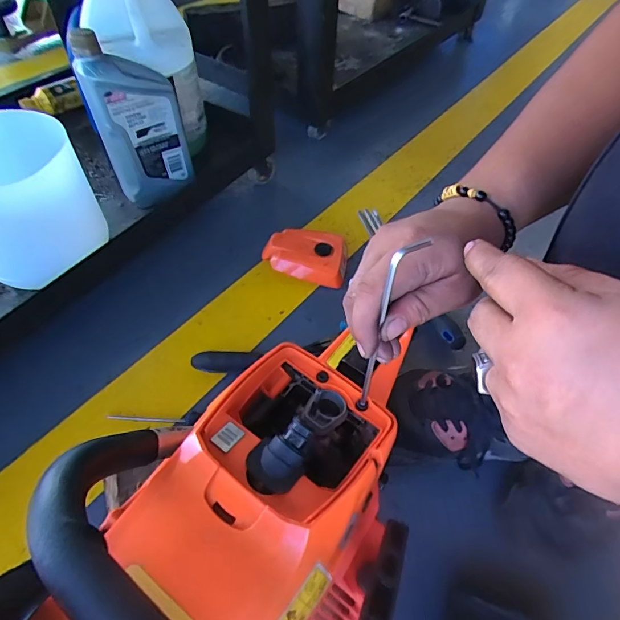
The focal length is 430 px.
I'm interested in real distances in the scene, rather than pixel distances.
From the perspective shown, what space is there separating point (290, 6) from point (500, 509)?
3.702 ft

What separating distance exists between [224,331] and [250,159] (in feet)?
1.050

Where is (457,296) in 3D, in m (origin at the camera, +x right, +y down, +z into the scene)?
(0.094, -0.009, 0.273)

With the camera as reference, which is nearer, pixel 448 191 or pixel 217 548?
pixel 217 548

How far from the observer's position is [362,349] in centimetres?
27.7

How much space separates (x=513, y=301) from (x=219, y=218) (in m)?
0.565

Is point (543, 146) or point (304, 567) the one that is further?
point (543, 146)

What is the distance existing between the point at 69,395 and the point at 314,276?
0.367 m

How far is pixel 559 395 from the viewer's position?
171 millimetres

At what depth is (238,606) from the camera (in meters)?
0.227

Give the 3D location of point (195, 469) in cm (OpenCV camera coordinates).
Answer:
(-6.8, 9.5, 25.4)

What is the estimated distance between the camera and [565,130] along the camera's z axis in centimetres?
30.0

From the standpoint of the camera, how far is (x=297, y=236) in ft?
2.226

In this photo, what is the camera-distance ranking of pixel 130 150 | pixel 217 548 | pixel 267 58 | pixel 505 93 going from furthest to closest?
pixel 505 93, pixel 267 58, pixel 130 150, pixel 217 548

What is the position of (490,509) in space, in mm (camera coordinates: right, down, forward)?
(194, 214, 458)

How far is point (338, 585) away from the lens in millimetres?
285

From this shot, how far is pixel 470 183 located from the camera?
31.5 cm

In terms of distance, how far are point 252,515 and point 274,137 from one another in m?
0.694

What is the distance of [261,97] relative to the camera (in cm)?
76.2

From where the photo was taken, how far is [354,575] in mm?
291

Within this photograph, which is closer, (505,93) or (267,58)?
(267,58)

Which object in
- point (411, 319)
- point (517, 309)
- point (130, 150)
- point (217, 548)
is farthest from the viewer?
point (130, 150)

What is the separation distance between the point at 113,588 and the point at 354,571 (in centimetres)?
17.6
